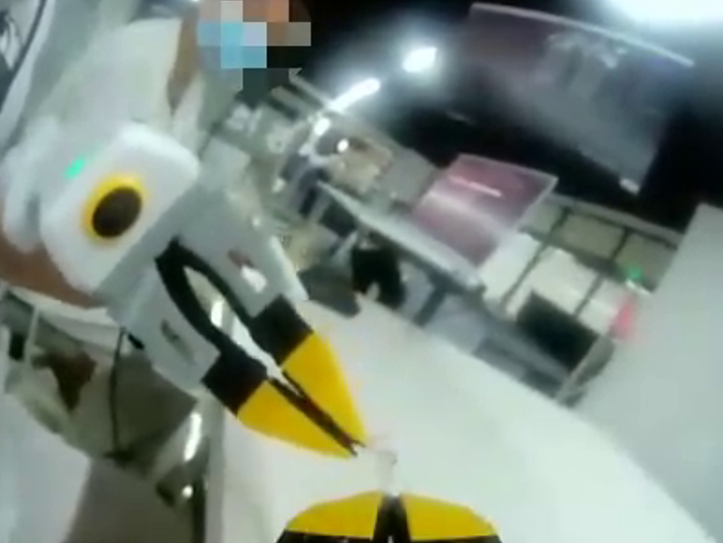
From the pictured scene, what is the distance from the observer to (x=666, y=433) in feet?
5.98

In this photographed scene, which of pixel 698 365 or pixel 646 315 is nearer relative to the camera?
pixel 698 365

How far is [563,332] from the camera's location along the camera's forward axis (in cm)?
285.8

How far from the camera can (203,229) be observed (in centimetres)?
14.3

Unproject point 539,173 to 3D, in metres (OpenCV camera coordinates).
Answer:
(0.333, -0.193, 0.669)

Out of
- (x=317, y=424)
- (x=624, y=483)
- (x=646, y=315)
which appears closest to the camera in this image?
(x=317, y=424)

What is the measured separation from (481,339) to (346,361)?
6.714 ft

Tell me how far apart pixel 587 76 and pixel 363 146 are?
13.448 feet

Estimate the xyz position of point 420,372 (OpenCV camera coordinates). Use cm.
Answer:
(7.3, 12.5, 46.8)

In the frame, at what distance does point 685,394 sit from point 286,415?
2.87 m

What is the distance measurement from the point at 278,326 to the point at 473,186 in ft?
2.46

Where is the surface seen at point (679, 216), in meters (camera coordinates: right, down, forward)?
(2.842, -0.602, 2.629)

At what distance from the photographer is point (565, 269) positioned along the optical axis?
3740mm

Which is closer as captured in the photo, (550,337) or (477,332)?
(477,332)

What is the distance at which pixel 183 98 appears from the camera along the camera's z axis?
657mm

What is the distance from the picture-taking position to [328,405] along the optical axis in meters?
0.14

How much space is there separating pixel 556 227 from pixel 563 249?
0.33 metres

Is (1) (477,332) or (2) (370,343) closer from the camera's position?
(2) (370,343)

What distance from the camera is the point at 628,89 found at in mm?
558

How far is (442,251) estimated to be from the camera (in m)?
0.76

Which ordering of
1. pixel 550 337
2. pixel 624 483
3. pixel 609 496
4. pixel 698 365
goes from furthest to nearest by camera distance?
1. pixel 550 337
2. pixel 698 365
3. pixel 624 483
4. pixel 609 496

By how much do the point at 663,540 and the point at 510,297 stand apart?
398.2 cm

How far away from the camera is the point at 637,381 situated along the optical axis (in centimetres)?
214.3
